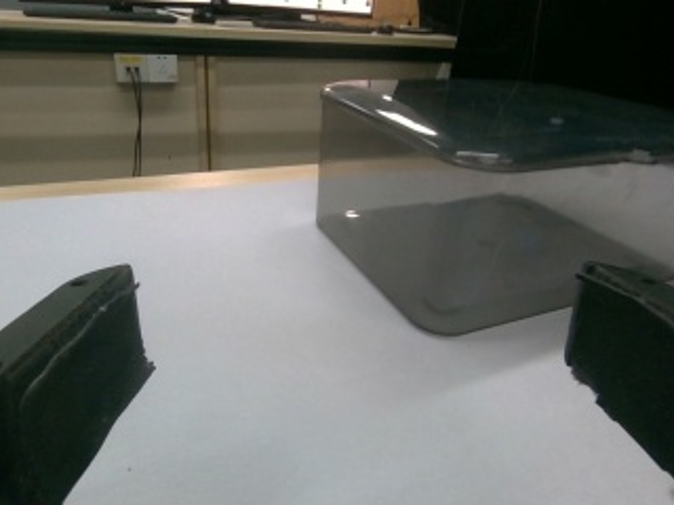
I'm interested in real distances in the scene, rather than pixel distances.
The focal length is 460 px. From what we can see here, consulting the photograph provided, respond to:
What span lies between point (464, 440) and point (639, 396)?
0.125 meters

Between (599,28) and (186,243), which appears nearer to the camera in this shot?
(186,243)

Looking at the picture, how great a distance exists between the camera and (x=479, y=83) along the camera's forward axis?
375 millimetres

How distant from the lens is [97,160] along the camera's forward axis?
1.333 m

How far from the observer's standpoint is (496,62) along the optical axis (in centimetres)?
140.6

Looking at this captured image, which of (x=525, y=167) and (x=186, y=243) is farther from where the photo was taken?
(x=186, y=243)

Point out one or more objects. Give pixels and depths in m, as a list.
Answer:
- box (493, 211): 0.215 m

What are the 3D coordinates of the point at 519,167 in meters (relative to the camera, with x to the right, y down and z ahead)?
(0.080, -0.038, 0.206)

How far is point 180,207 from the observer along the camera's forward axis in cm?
36.1

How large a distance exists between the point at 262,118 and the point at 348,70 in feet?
1.151

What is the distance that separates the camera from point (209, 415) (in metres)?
0.189

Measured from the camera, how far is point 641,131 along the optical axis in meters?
0.256

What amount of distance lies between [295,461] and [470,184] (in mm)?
139

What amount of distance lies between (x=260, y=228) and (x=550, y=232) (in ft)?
0.646

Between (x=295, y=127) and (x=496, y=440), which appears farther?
(x=295, y=127)

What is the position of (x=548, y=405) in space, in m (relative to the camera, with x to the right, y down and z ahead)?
(0.097, 0.070, 0.215)

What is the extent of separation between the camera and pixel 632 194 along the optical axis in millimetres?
256

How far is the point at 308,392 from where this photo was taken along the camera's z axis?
0.206 meters
